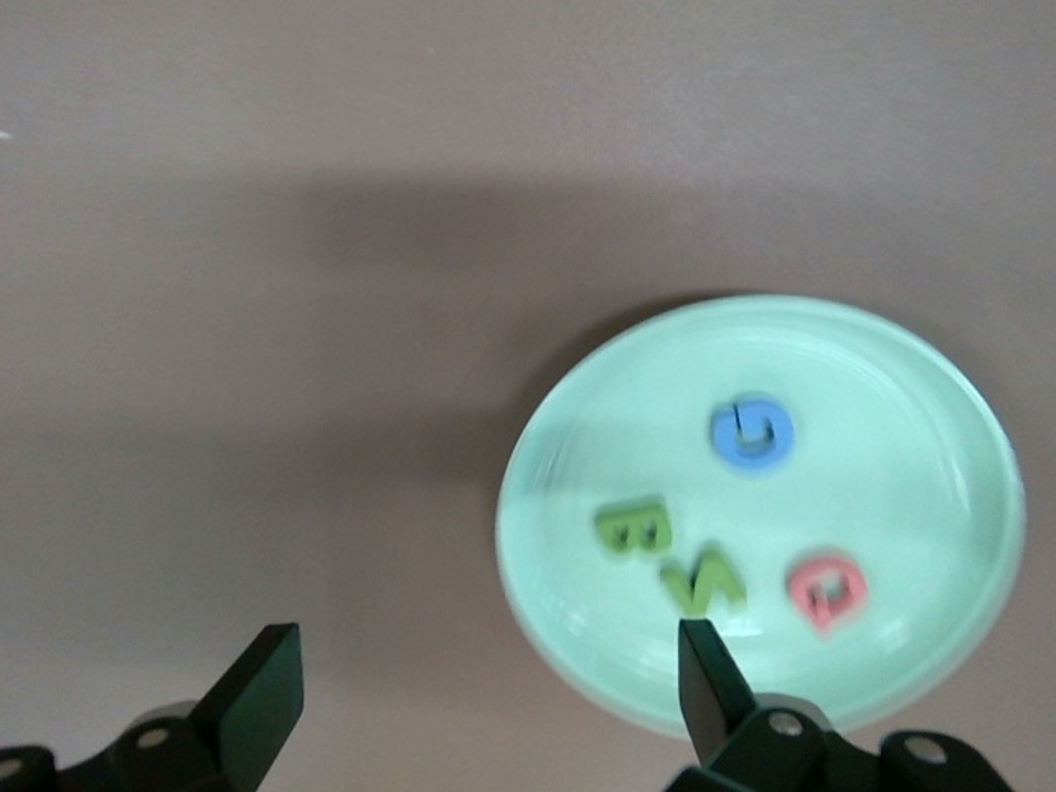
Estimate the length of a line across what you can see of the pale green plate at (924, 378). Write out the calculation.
Physical size ≈ 19.8 cm
Edges: (495, 525), (1024, 505)
Apparent size = √((1024 - 495)² + (525 - 505)²) = 529 px
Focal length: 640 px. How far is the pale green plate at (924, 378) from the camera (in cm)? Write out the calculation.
Distance from the camera = focal length · physical size / apparent size = 640 · 19.8 / 529 = 24.0 cm
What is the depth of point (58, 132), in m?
0.254
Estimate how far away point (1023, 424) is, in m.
0.247
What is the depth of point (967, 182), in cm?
22.1
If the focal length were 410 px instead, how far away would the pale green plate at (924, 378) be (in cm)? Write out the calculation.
Distance from the camera = focal length · physical size / apparent size = 410 · 19.8 / 529 = 15.3 cm
